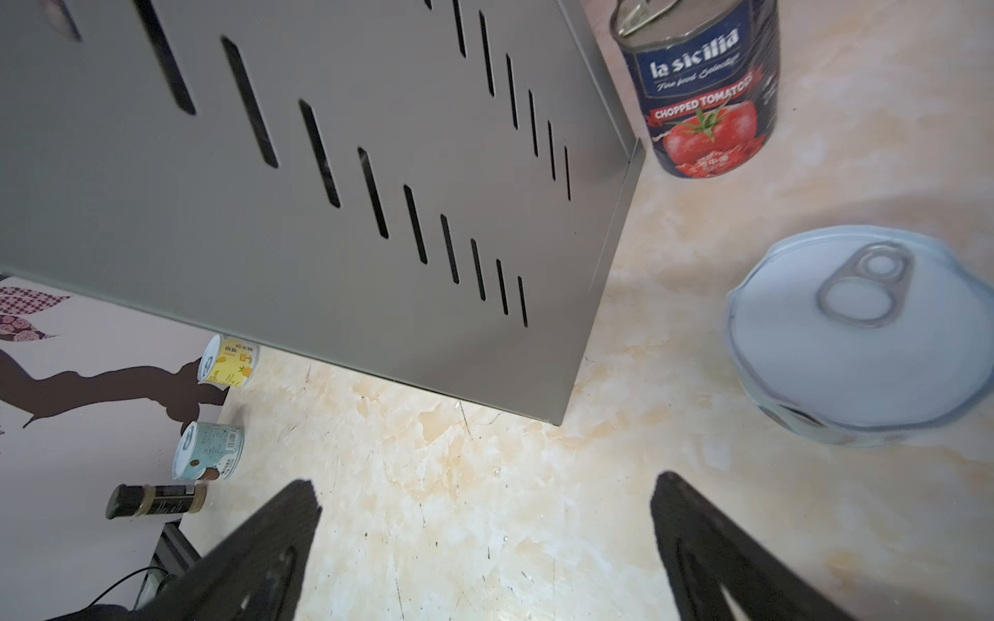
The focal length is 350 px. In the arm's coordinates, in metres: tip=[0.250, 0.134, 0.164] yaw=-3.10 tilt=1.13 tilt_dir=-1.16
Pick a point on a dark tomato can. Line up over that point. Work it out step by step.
Dark tomato can: pixel (699, 48)
Where the gripper would land: (642, 502)
Error right in the image ~ 0.097 m
Error up in the image ~ 0.176 m
Image right, in the arm's axes = (cos(yaw), sin(yaw)) = (cos(-3.10), sin(-3.10)) = (-0.999, -0.042)
Image up, in the arm's axes = (-sin(yaw), cos(yaw)) = (0.042, -0.999)
Move = error right * image right + error up * image up = 0.097 * (-0.999, -0.042) + 0.176 * (0.042, -0.999) = (-0.090, -0.180) m
Target = tip + move = (0.250, 0.134) + (-0.090, -0.180) = (0.160, -0.046) m
Length of the move = sqrt((-0.090)**2 + (-0.180)**2) = 0.201 m
Already lined up (within 0.02 m)? 0.201 >= 0.02, so no
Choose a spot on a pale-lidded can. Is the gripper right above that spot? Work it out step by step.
Pale-lidded can: pixel (861, 315)
Where the gripper would land: (642, 502)
Error right in the image ~ 0.108 m
Error up in the image ~ 0.053 m
Image right, in the arm's axes = (cos(yaw), sin(yaw)) = (cos(-3.10), sin(-3.10)) = (-0.999, -0.042)
Image up, in the arm's axes = (-sin(yaw), cos(yaw)) = (0.042, -0.999)
Move = error right * image right + error up * image up = 0.108 * (-0.999, -0.042) + 0.053 * (0.042, -0.999) = (-0.106, -0.057) m
Target = tip + move = (0.250, 0.134) + (-0.106, -0.057) = (0.144, 0.077) m
Length of the move = sqrt((-0.106)**2 + (-0.057)**2) = 0.120 m
Lined up (within 0.02 m)? 0.120 >= 0.02, so no
